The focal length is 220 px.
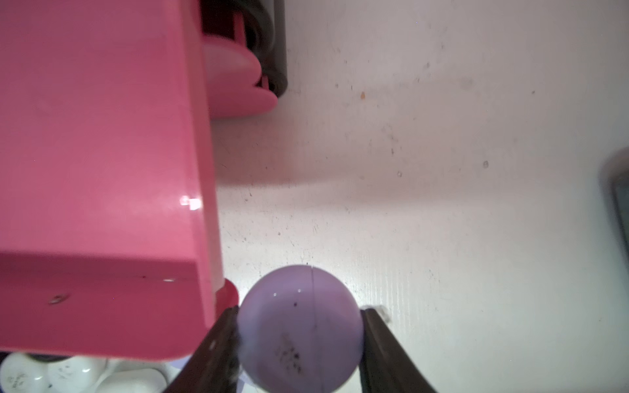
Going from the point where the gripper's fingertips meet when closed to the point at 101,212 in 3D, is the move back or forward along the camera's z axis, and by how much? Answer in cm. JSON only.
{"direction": "forward", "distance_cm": 2.2}

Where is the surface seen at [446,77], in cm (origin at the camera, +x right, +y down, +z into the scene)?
(13.5, -10.5, 20.8)

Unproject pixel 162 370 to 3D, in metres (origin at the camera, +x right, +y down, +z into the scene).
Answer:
(-0.145, 0.166, 0.224)

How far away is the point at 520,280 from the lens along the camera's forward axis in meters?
0.207

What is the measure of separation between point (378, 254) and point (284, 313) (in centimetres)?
16.0

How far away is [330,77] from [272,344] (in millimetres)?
210

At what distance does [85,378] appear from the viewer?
0.211 m

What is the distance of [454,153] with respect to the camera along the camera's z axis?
209mm

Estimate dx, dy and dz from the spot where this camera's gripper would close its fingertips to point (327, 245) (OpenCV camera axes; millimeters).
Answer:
(21, -6, 120)

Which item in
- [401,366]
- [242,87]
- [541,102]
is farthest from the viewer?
[541,102]

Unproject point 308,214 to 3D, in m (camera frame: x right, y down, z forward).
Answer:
(0.004, 0.017, 0.215)

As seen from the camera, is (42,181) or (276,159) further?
(276,159)

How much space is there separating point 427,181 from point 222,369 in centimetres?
20.9

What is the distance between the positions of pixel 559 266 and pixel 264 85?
1.002 ft

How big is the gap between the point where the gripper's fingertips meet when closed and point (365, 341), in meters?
0.026

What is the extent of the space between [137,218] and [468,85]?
0.282 m

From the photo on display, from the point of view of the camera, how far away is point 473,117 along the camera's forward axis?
20.8 centimetres

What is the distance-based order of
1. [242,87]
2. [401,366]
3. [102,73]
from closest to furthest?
[401,366] → [102,73] → [242,87]

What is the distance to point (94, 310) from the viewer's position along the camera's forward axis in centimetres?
10.3

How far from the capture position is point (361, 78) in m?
0.212

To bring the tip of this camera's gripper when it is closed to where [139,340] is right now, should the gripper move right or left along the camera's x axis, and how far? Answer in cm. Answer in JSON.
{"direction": "left", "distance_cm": 6.9}

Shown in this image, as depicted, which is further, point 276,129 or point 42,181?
point 276,129

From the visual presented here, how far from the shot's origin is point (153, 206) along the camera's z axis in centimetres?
11.6

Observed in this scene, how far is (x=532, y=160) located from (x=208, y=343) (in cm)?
28.9

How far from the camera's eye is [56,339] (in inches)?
3.54

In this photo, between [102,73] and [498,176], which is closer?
[102,73]

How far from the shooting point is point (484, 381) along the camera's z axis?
0.688 feet
